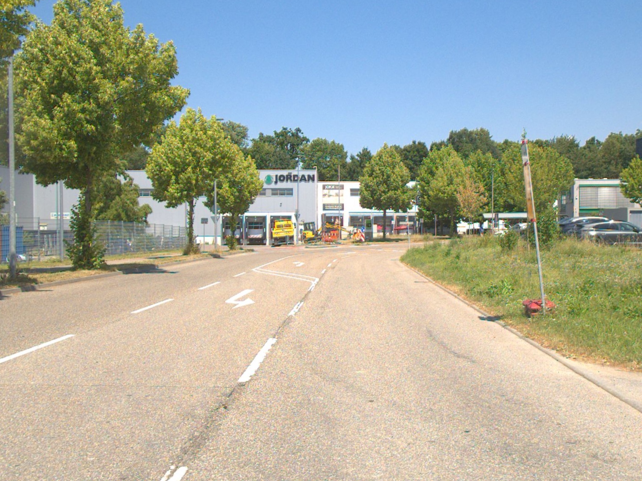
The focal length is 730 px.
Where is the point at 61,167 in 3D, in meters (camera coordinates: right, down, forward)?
(-8.49, -2.28, 24.54)

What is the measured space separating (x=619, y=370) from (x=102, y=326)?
784 centimetres

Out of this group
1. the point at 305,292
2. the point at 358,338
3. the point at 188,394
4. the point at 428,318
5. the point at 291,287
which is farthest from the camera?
the point at 291,287

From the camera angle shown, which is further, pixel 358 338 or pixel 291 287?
pixel 291 287

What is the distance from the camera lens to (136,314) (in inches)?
542

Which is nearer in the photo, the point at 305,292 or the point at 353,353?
the point at 353,353

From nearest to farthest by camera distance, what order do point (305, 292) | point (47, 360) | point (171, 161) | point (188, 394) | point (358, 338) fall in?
1. point (188, 394)
2. point (47, 360)
3. point (358, 338)
4. point (305, 292)
5. point (171, 161)

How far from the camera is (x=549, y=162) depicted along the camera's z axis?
247 feet

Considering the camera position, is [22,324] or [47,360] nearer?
[47,360]

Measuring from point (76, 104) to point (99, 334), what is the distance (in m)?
13.0

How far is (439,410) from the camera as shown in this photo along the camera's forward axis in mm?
6368

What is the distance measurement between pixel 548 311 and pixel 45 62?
58.1ft

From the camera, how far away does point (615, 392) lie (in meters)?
7.06

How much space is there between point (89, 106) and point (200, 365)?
52.3 ft

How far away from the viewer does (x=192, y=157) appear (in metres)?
39.3

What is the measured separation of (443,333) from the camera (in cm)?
1127

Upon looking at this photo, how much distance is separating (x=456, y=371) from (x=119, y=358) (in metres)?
4.04

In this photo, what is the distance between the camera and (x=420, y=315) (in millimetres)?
13798

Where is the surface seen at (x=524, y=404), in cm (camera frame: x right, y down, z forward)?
(182, 140, 649)

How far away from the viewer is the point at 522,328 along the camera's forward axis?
38.1 ft

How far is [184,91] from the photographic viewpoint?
81.1 ft

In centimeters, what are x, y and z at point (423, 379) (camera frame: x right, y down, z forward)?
(107, 139, 763)

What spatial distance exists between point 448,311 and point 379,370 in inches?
265
